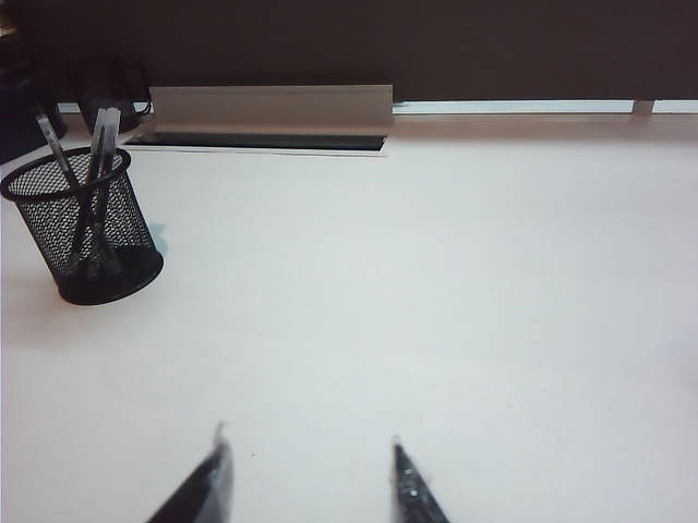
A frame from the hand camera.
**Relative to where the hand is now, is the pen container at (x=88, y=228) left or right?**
That's left.

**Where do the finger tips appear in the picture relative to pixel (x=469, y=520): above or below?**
In the picture, the finger tips are above pixel (x=469, y=520).

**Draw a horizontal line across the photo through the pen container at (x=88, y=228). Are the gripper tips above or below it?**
In the photo, the gripper tips are below the pen container at (x=88, y=228).

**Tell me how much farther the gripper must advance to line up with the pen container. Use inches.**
About 10.1 in along the axis.

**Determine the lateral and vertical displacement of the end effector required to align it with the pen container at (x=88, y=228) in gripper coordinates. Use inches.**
You'd move 7.5 in to the left and 3.5 in down.

